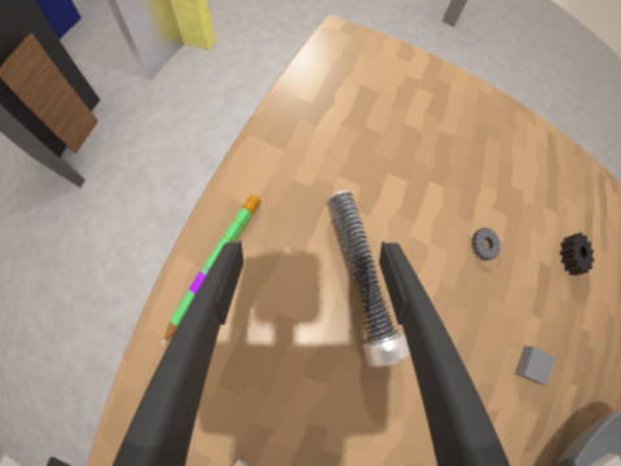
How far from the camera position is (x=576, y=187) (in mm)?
271

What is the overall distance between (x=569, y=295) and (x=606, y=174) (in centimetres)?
21.6

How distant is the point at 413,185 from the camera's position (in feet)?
0.824

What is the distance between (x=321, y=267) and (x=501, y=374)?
18.3cm

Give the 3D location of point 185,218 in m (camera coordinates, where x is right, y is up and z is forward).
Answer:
(-0.512, 0.061, 1.193)

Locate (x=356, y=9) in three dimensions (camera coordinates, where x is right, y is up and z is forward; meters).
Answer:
(0.303, 1.479, 1.656)

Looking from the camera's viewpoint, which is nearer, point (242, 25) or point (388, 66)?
point (388, 66)

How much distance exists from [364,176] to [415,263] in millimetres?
82

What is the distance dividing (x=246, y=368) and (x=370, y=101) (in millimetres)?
255

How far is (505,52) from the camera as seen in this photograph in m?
1.694

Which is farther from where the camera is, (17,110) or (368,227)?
(17,110)

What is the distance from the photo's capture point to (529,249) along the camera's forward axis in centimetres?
24.3

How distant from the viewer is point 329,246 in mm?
232

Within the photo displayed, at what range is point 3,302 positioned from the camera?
1.000 m

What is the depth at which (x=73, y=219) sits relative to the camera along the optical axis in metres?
1.153

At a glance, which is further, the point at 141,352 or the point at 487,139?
the point at 487,139

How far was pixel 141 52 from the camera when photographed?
1204mm
